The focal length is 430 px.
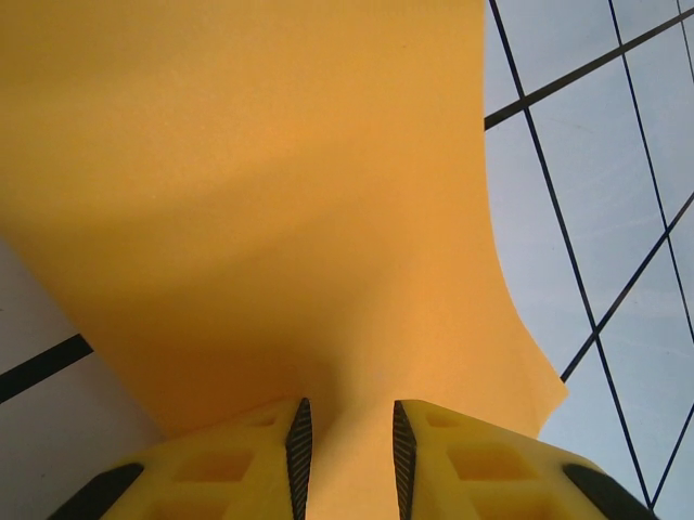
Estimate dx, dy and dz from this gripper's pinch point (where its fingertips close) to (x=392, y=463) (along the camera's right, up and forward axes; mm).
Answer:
(11, -19, 20)

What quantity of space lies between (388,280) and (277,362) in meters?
0.038

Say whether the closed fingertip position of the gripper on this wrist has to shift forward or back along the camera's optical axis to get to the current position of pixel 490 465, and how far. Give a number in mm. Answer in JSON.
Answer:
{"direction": "back", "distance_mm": 24}

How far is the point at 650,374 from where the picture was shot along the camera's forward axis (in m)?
0.212

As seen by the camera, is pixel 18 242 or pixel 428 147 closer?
pixel 18 242

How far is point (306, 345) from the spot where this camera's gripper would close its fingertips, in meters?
0.019

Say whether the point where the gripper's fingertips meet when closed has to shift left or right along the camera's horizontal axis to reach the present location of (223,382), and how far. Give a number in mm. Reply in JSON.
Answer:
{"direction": "left", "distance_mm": 26}

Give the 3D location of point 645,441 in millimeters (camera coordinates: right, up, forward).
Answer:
(145, -86, 205)

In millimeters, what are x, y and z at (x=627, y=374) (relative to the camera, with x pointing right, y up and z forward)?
(131, -52, 196)

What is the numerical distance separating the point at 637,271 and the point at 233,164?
8.11 inches

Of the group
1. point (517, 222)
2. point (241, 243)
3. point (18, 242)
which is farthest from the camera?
point (517, 222)

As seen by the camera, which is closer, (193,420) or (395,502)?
(193,420)

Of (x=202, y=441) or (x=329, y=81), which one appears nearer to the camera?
(x=202, y=441)

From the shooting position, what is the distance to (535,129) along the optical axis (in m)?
0.160

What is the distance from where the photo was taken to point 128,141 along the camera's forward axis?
77 mm

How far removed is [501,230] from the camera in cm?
14.5

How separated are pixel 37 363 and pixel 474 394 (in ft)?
0.370

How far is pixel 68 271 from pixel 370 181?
7.1cm

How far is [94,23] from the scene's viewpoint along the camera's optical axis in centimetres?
7.5

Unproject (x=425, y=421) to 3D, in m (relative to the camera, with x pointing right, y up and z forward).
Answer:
(0.015, -0.029, 0.077)

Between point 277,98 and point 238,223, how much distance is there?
0.030 metres

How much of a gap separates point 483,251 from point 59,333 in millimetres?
115

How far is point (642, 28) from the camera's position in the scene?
226mm

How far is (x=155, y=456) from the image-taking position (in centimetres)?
6.5

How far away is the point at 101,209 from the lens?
75 mm

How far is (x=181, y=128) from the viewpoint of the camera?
0.272ft

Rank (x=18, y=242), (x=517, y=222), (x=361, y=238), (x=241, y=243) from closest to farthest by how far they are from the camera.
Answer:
(x=18, y=242) < (x=241, y=243) < (x=361, y=238) < (x=517, y=222)
